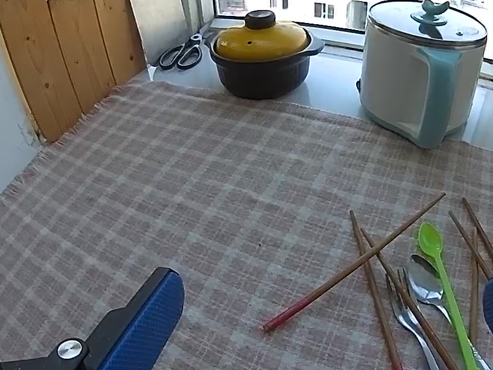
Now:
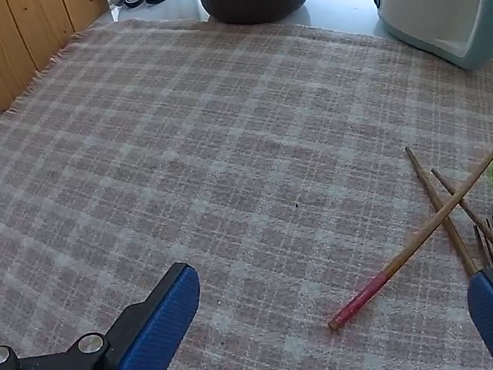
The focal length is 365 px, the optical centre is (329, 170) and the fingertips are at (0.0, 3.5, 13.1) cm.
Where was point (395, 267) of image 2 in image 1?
[316, 294]
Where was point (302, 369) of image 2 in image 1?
[239, 354]
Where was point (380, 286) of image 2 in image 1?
[303, 307]
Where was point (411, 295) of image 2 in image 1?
[328, 317]
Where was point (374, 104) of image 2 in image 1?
[335, 175]
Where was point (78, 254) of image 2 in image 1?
[103, 258]
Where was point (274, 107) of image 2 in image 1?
[259, 172]
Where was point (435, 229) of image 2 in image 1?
[353, 272]
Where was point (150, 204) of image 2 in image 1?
[159, 231]
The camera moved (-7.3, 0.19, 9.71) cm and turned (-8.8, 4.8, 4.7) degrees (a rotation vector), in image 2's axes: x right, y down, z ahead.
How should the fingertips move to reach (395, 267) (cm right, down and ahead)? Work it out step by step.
Match in image 1: (316, 294)
Lens distortion: small
With the camera's turn undone = (316, 294) rotated by (8.8, -4.8, -4.7) degrees = (294, 236)
Disparity in x = 294 − 395 = -101 px
Pixels from centre = 294 − 329 = -35 px
Depth = (focal length × move right − pixels from centre × move ahead) ÷ disparity = (365 × (-7.3) − (-35) × 9.71) ÷ (-101) = (-2664.5 − (-339.85)) ÷ (-101) = -2324.65 ÷ (-101) = 23.0 cm
Right of the camera ≈ 4.3 cm
Down from the camera ≈ 6.3 cm
Offset = (right, down, depth) − fingertips = (4.3, 6.3, 23.0) − (0.0, 3.5, 13.1) = (4.3, 2.8, 9.9) cm
Between the fingers? no
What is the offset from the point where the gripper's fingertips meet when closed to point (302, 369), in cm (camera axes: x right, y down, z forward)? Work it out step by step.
Match in image 1: (239, 354)
Lens distortion: too large to triangulate
Depth ≈ 19.4 cm
Right of the camera ≈ -1.6 cm
Down from the camera ≈ 11.9 cm
Offset = (right, down, depth) − fingertips = (-1.6, 11.9, 19.4) − (0.0, 3.5, 13.1) = (-1.6, 8.4, 6.3) cm
Between the fingers? no
